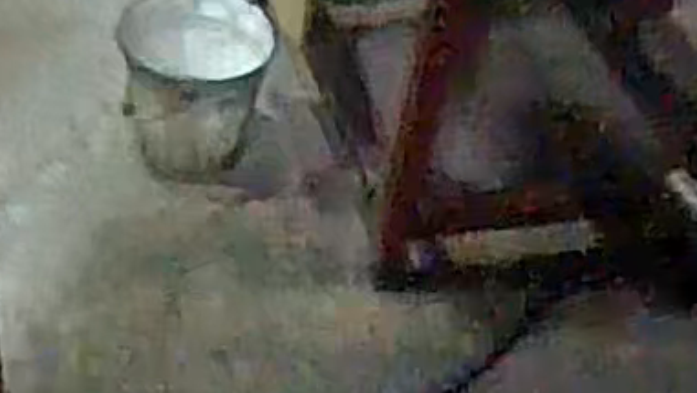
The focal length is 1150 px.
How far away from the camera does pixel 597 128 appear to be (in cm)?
180.5

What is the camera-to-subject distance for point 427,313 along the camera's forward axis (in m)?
1.782

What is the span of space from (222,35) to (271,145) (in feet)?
0.651

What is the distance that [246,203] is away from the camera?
1849 mm

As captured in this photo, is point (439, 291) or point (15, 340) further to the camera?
point (439, 291)

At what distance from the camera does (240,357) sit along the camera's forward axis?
164.4 centimetres

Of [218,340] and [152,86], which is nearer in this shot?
[218,340]

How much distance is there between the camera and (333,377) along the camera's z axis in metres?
1.659

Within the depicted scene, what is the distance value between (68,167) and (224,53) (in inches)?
13.15

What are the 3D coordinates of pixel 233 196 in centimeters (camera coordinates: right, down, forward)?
(-18.7, 0.0, 185.7)

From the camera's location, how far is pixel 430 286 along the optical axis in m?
1.798

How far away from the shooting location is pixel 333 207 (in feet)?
6.171

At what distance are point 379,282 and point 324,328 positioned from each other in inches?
5.11

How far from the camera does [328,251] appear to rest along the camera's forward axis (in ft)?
5.991

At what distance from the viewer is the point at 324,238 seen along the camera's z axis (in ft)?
6.025

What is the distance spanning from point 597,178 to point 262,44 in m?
0.567

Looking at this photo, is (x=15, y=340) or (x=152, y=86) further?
(x=152, y=86)

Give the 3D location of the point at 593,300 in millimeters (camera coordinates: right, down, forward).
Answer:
(365, 157, 1782)

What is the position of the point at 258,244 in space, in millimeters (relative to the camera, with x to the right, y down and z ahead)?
(-141, 75, 1803)

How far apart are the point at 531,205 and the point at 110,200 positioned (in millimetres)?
671

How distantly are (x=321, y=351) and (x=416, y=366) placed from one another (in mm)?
140
